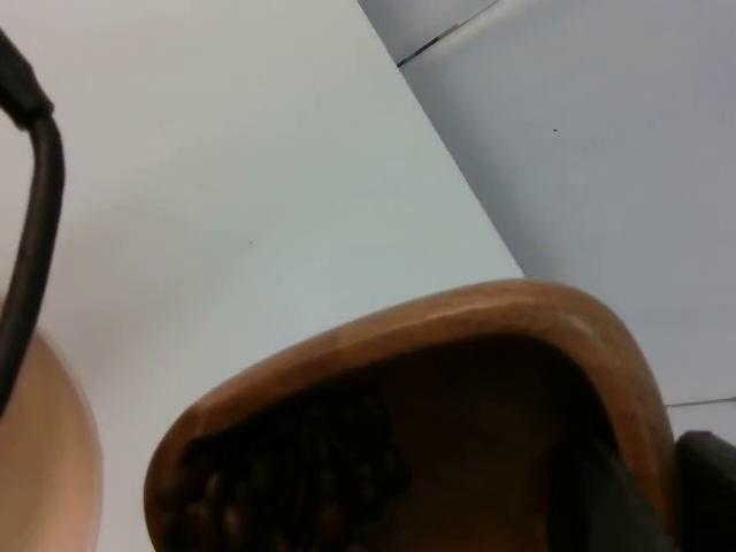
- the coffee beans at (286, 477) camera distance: 12 centimetres
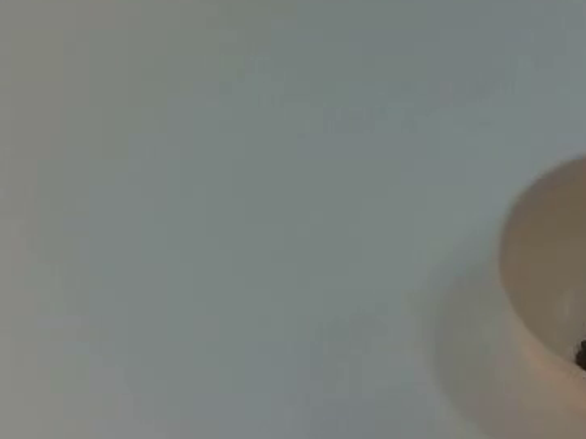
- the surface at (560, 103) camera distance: 60 centimetres
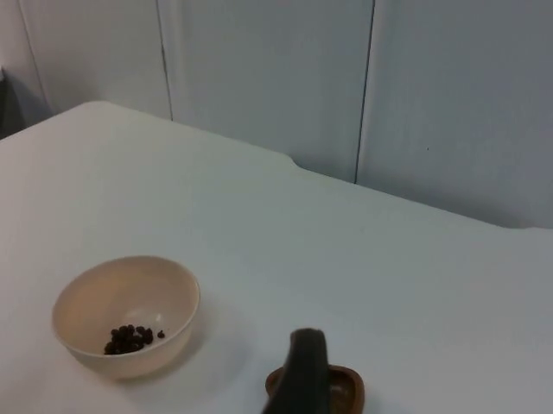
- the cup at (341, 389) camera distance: 51 centimetres
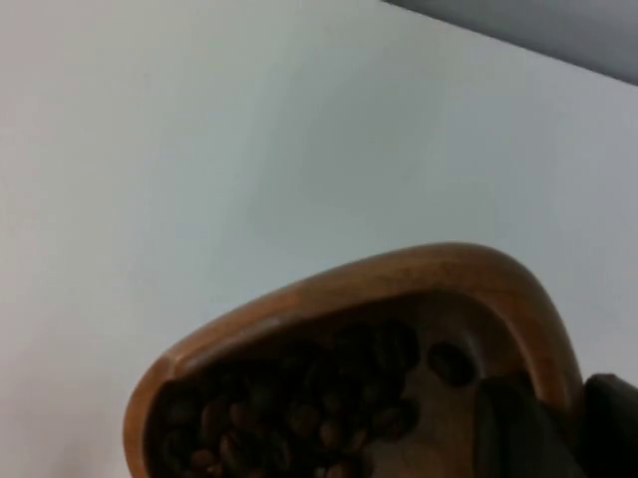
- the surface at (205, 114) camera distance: 40 centimetres
